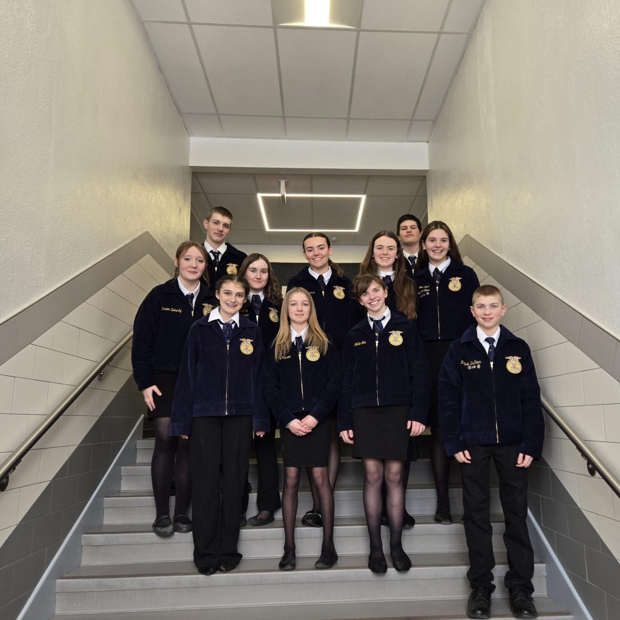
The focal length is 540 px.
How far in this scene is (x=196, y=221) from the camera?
25.7 feet

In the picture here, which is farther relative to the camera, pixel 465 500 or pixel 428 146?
pixel 428 146

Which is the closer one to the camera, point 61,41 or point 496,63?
point 61,41

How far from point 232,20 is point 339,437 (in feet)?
10.4

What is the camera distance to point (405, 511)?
2943 mm

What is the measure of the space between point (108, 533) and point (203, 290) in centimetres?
142

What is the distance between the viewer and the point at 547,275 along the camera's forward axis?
110 inches

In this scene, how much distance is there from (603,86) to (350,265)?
22.7 ft

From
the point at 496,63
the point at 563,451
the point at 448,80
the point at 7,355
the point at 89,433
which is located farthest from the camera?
the point at 448,80

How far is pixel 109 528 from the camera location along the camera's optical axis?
3.01 m

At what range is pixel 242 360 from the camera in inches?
112

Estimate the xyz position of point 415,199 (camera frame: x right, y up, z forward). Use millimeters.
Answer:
(1365, 1436, 7051)

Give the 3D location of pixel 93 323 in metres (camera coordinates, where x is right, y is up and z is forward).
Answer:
(-1.25, -0.08, 3.12)

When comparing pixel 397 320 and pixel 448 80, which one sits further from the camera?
pixel 448 80

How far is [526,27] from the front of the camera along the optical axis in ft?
10.2

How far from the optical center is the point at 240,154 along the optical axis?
19.2ft

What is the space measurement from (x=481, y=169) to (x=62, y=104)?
2802 mm

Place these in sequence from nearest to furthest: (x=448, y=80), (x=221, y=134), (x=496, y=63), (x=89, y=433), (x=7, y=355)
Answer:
(x=7, y=355) → (x=89, y=433) → (x=496, y=63) → (x=448, y=80) → (x=221, y=134)

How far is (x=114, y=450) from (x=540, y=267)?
9.00ft

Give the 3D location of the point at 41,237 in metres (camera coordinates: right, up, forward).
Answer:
(-1.22, 0.33, 2.47)

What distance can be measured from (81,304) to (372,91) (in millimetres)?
3397

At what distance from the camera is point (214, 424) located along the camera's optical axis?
272 cm

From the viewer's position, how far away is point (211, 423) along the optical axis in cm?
271
